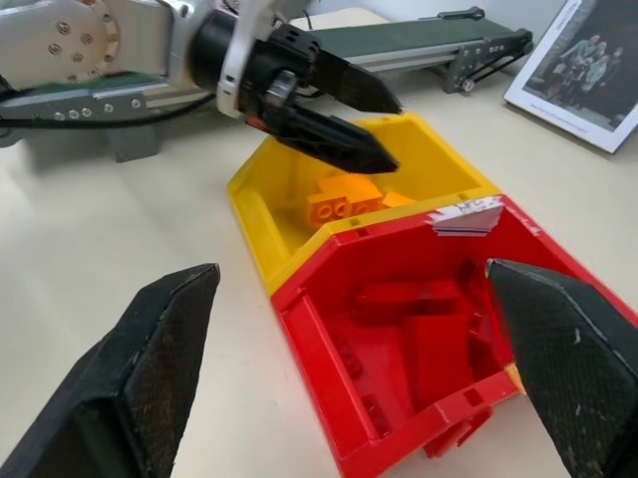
### Find the depth of pixel (x=243, y=423). Answer in a sentence.
In this image, the depth of pixel (x=243, y=423) is roughly 23.2 centimetres.

### Estimate the distance that separates pixel (x=129, y=103) and pixel (x=637, y=67). Answer in a sentence.
Between pixel (x=129, y=103) and pixel (x=637, y=67), the distance is 56.7 centimetres.

### Which sits closer to the camera, pixel (x=631, y=126) or pixel (x=182, y=202), in this frame? Answer in a sentence.
Of pixel (x=631, y=126) and pixel (x=182, y=202), the shallower in depth is pixel (x=182, y=202).

### Is pixel (x=129, y=103) more in the foreground than pixel (x=520, y=304)?
No

### Estimate depth: pixel (x=637, y=67). Answer in a sentence.
Measured from the camera, pixel (x=637, y=67) is 46.1 centimetres away.

### Could you check if pixel (x=573, y=387) is closer to the camera than 4 centimetres?
No

